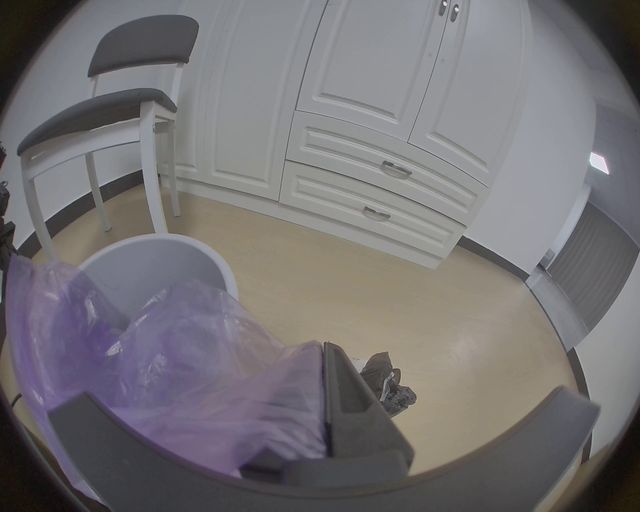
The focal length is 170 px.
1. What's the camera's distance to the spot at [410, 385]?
32.0 cm
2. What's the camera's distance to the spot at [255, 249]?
56.3 cm
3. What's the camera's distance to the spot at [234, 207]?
75.3 cm
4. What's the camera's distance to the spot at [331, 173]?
59.4 cm
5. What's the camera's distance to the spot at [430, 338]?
44.2 cm
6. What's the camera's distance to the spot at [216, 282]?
17.9 cm
